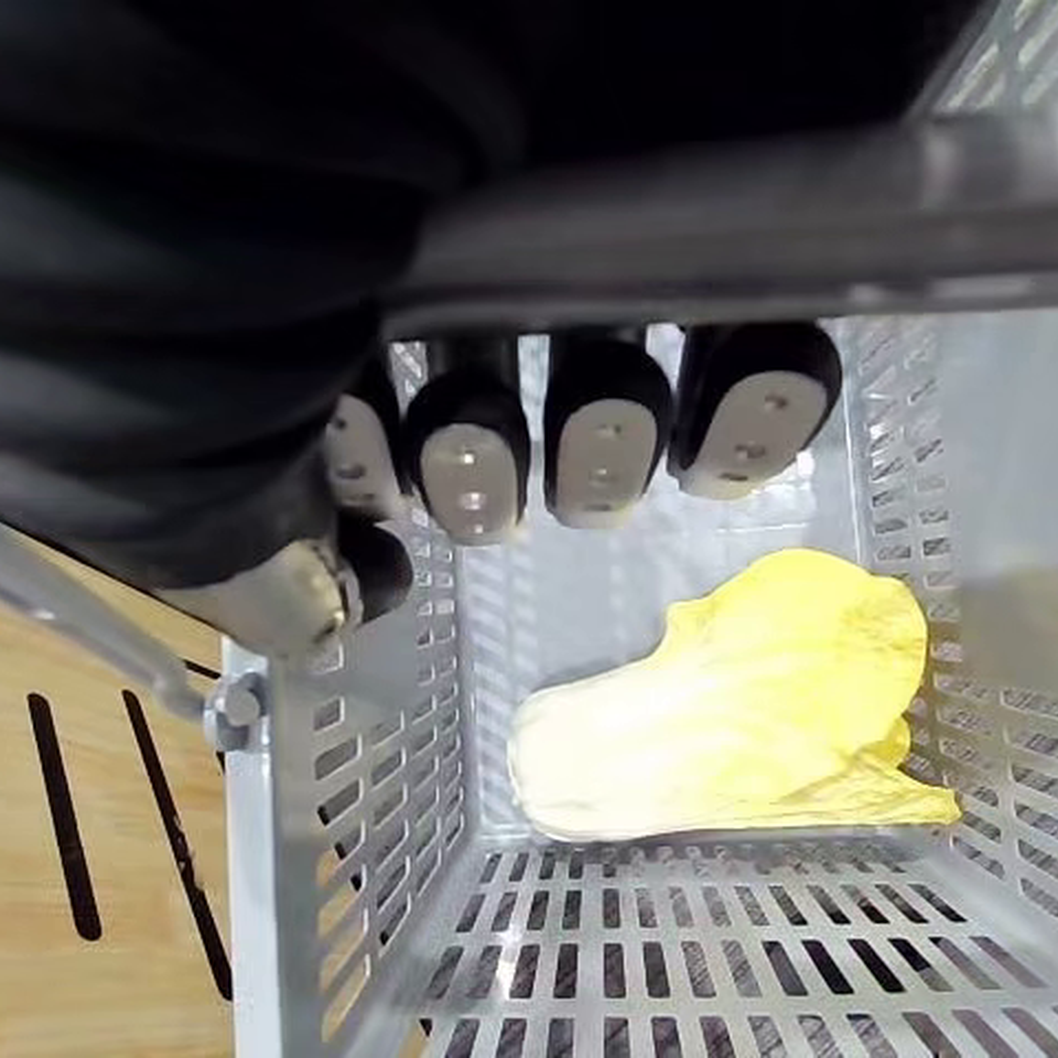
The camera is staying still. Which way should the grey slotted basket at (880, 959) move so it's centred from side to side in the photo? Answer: left
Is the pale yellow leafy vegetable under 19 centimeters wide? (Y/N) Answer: Y.
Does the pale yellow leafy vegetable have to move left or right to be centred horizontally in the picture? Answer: left
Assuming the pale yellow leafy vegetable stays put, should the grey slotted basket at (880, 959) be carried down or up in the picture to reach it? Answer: up
